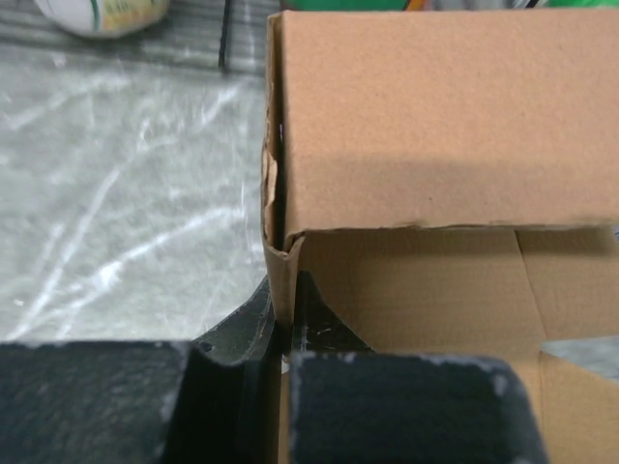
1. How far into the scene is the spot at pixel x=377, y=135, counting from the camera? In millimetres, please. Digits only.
68
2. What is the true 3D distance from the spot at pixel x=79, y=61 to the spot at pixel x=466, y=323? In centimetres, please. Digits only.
32.6
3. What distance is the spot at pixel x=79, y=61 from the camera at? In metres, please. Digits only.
0.290
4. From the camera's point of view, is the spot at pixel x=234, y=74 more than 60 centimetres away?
No.
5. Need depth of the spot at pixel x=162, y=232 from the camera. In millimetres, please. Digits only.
242
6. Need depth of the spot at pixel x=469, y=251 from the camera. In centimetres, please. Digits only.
17.3
